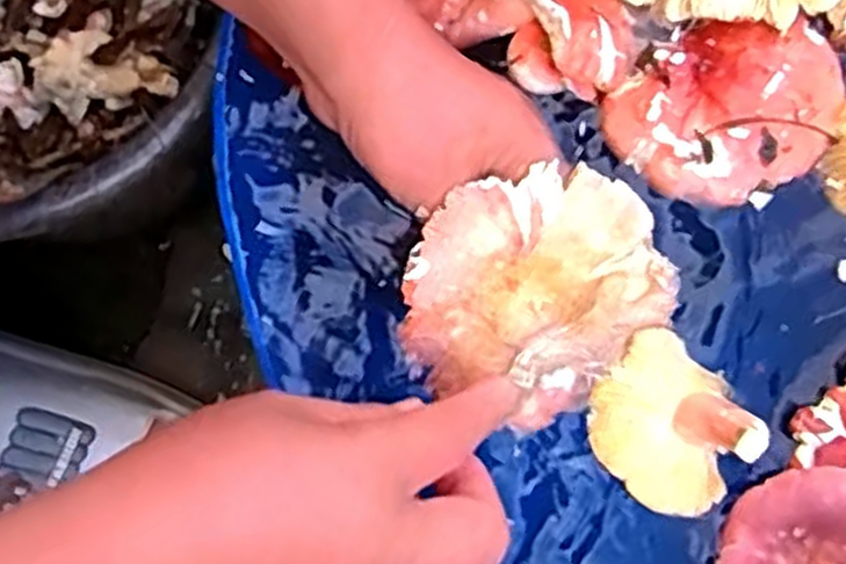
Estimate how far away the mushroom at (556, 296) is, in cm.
37.1
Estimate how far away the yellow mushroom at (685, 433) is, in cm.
34.5
